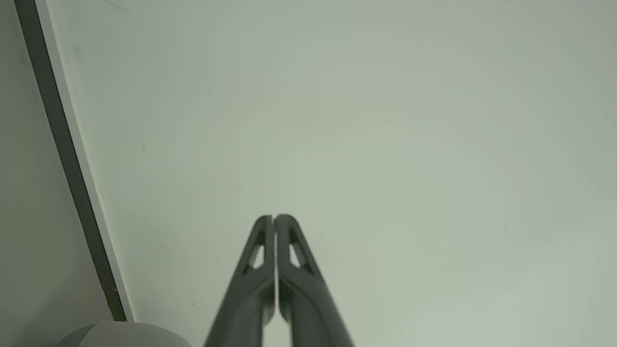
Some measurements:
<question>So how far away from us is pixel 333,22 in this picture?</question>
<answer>~630 mm.</answer>
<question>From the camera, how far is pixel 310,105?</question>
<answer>~690 mm.</answer>
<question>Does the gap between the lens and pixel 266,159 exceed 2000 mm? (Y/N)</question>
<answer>N.</answer>
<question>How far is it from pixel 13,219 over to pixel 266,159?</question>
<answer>~514 mm.</answer>
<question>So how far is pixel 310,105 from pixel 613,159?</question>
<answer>~691 mm.</answer>
